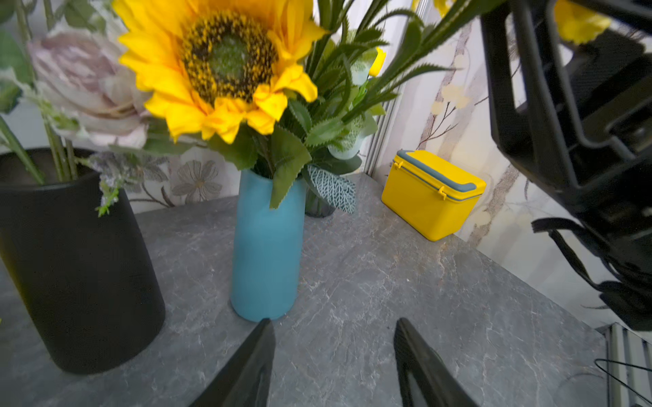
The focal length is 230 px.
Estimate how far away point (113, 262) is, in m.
0.202
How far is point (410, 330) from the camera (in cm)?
8.4
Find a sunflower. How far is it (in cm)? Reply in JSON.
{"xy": [216, 55], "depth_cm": 11.7}
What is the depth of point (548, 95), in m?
0.092
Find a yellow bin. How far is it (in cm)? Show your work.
Pixel: (431, 192)
Edge pixels: (412, 226), (446, 161)
Apparent span = √((446 - 412)² + (226 - 161)²) = 73 px
Real span ≈ 19.5 cm
Depth = focal length × real span / apparent span = 230 × 19.5 / 73 = 61.4 cm
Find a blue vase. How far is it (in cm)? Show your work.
Pixel: (268, 242)
Edge pixels: (234, 244), (301, 250)
Apparent span = √((301 - 234)² + (250 - 244)²) = 67 px
Real span ≈ 8.2 cm
Depth = focal length × real span / apparent span = 230 × 8.2 / 67 = 28.1 cm
